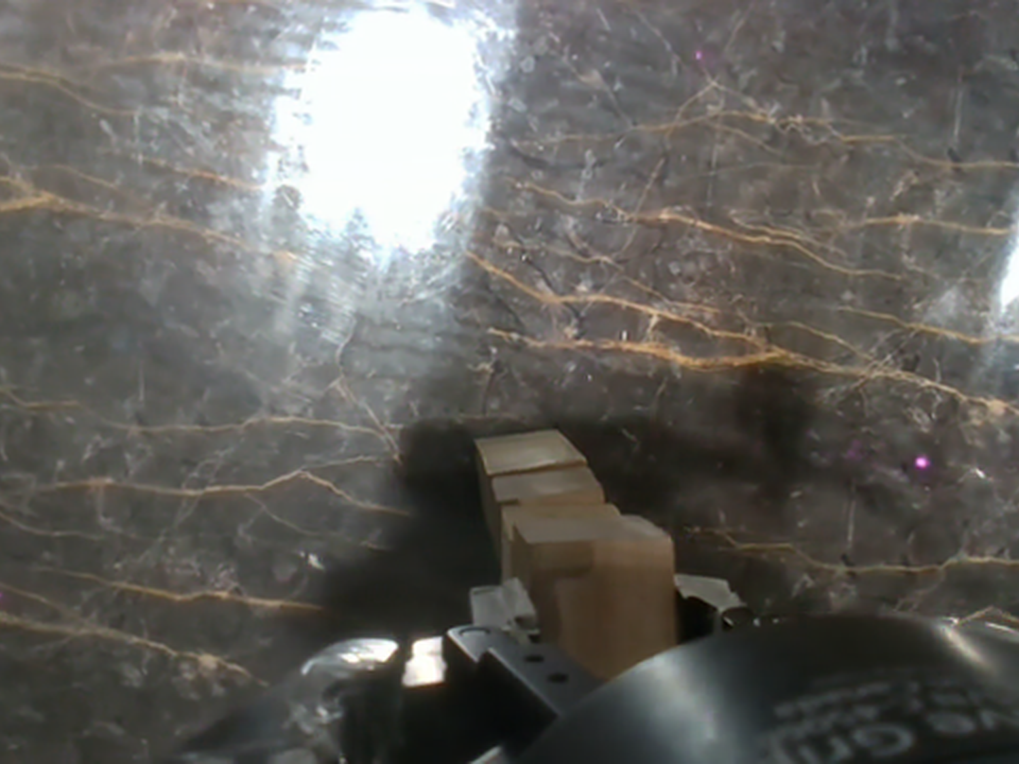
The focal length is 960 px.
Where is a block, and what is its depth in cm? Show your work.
Pixel: (593, 565)
Edges: (531, 598), (674, 598)
Span in pixels = 674 - 531 = 143 px
Real span ≈ 2.8 cm
Distance = focal length × real span / span in pixels = 960 × 2.8 / 143 = 18.8 cm
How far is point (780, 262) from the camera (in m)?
0.34
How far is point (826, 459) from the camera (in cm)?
34.4
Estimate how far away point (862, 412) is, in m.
0.34
